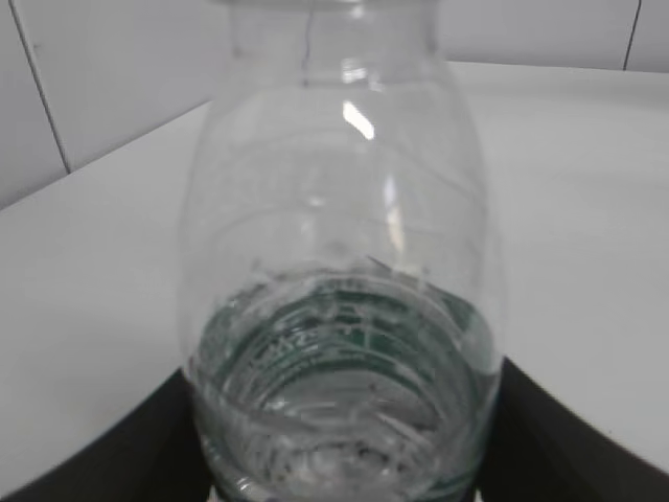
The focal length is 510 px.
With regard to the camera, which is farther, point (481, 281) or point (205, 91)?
point (205, 91)

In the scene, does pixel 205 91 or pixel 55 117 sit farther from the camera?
pixel 205 91

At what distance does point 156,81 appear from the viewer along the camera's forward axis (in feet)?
1.540

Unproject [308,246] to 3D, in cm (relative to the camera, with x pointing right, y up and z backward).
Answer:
(-1.5, -0.7, -29.2)

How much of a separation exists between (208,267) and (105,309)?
0.181 feet

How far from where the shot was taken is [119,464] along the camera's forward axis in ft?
0.245

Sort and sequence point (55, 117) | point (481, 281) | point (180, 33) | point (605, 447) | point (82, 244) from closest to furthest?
1. point (605, 447)
2. point (481, 281)
3. point (82, 244)
4. point (55, 117)
5. point (180, 33)

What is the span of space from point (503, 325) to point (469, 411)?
0.418 feet

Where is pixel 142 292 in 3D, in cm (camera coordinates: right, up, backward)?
(-10.0, -3.0, -27.0)

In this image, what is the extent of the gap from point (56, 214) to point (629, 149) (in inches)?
16.00

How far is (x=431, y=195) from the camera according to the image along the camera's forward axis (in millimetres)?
335

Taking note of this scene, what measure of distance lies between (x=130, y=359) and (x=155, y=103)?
0.308 m

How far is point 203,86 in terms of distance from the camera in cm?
52.8

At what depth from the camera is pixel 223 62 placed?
1.808 feet

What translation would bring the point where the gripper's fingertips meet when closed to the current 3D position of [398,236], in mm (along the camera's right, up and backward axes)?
(34, 34, -177)

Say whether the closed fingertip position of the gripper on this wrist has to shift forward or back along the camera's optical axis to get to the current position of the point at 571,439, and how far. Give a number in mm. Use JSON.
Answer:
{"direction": "back", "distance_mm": 40}

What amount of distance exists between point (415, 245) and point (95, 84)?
292 mm

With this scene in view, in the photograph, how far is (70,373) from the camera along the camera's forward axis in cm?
22.5

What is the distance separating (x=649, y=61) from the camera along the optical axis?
1.847ft

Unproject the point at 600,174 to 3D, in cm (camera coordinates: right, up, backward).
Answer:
(18.0, 4.1, -35.2)

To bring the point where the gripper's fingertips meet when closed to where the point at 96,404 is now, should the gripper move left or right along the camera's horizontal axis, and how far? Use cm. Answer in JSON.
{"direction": "left", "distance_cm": 9.9}

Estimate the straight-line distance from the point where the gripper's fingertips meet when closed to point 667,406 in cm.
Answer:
14.5

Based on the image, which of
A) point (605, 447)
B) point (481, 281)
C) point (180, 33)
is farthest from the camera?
point (180, 33)

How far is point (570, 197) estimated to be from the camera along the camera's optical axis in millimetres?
327

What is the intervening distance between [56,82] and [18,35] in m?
0.040

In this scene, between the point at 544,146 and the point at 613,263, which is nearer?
the point at 613,263

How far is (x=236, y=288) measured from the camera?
268 mm
